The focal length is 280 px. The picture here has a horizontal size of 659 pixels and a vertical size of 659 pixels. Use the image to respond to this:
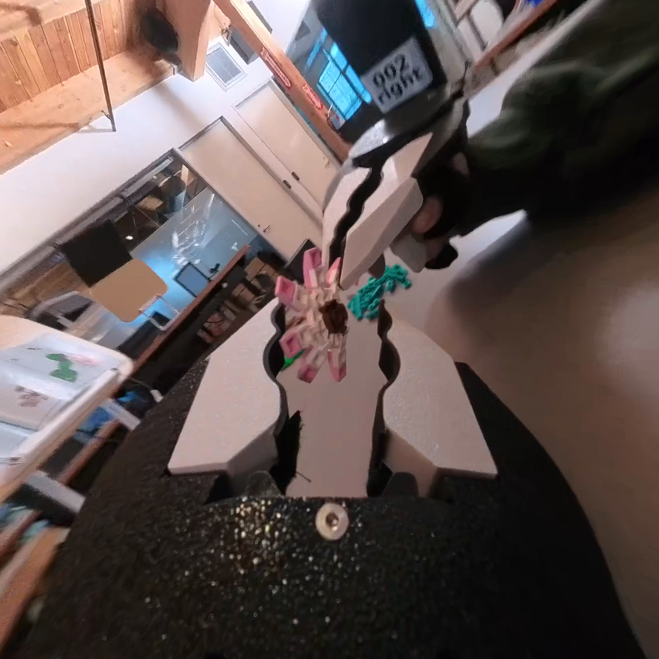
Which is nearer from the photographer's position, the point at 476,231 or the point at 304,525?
the point at 304,525

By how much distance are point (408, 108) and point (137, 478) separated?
24.1cm

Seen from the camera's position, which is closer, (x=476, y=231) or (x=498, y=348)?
(x=498, y=348)

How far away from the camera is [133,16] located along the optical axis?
10.384 feet

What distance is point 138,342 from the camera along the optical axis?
90.89 inches

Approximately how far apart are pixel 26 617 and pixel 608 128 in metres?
0.77

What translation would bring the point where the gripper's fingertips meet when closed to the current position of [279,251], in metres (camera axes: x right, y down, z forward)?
(-0.798, -1.224, 4.234)

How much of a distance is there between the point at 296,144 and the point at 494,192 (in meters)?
5.56

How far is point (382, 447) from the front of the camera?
0.241 feet

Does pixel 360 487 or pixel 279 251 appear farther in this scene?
pixel 279 251

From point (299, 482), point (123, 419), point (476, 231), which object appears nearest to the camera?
point (299, 482)

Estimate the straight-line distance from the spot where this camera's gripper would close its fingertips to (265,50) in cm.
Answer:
431.7

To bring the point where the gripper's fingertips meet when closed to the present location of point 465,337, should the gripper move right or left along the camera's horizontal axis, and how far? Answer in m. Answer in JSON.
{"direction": "right", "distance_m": 0.091}

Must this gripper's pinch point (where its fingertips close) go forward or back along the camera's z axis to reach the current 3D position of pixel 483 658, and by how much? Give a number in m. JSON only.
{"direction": "back", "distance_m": 0.115}

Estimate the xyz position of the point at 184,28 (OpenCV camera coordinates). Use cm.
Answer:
(-174.9, -363.3, 333.6)

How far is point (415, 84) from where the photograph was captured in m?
0.18

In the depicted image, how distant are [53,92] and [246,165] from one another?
2.14 meters

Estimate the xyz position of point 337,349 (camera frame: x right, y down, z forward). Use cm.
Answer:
(0.4, 0.9, 12.7)

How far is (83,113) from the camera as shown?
3.14 metres

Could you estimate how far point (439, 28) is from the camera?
11.673 ft

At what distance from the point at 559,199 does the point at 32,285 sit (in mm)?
4607

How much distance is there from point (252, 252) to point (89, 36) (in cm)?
271.1

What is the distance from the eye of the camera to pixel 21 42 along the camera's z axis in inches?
98.01

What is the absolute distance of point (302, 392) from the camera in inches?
11.83

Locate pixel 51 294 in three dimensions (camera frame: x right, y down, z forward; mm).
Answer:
(-3292, -417, 3280)

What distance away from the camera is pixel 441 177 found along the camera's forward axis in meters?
0.16

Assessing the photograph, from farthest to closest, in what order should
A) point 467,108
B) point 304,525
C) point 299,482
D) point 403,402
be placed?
point 299,482
point 467,108
point 403,402
point 304,525
